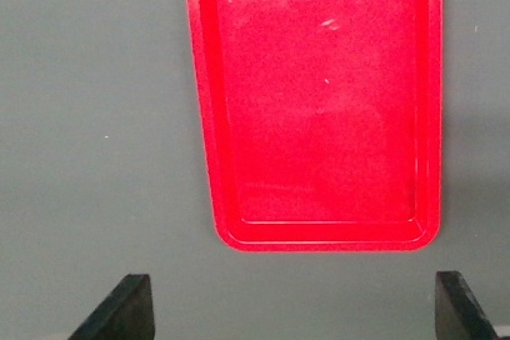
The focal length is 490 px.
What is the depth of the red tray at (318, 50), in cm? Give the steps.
True span ≈ 26.5 cm
Opposite edges: (201, 109), (441, 99)
Span in the image = sqrt((441 - 201)^2 + (109 - 99)^2) = 240 px
Depth = focal length * true span / span in the image = 490 * 26.5 / 240 = 54.1 cm
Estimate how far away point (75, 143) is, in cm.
59.0
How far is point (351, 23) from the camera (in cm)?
52.4
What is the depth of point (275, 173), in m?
0.579
